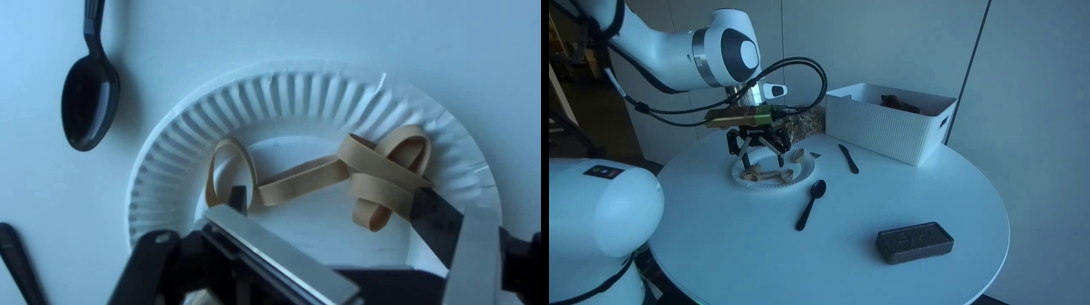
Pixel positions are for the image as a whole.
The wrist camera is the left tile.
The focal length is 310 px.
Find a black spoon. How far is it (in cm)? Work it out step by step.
Pixel: (86, 103)
Endpoints: (68, 72), (119, 79)
Size in pixels = sqrt((119 - 68)**2 + (79 - 72)**2) = 51 px
Actual size ~ 3.2 cm
Distance from the camera = focal length * actual size / size in pixels = 310 * 3.2 / 51 = 19.5 cm
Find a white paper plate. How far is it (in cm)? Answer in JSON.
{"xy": [296, 90], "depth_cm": 16.7}
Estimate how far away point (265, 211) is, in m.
0.203
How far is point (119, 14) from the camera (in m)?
0.178
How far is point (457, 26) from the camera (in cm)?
15.5
